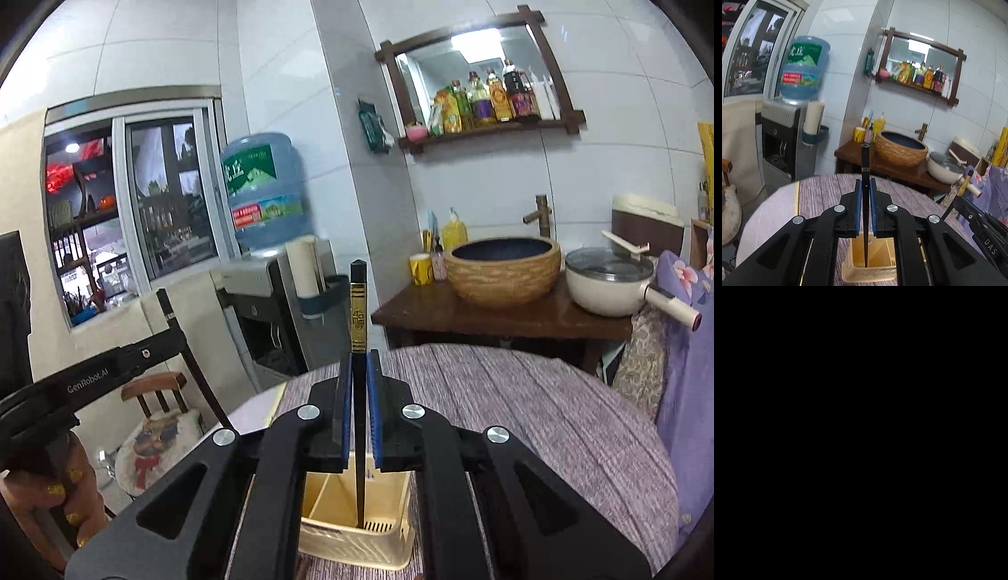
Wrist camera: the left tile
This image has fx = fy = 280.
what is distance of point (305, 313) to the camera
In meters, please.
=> Approx. 0.828 m.
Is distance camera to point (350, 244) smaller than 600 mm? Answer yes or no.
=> No.
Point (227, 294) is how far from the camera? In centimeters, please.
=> Approx. 97.1 cm.
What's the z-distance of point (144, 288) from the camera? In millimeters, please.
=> Approx. 743 mm.
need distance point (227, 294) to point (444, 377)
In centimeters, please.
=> Approx. 83.4 cm.
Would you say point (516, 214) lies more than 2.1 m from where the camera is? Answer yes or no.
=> No.
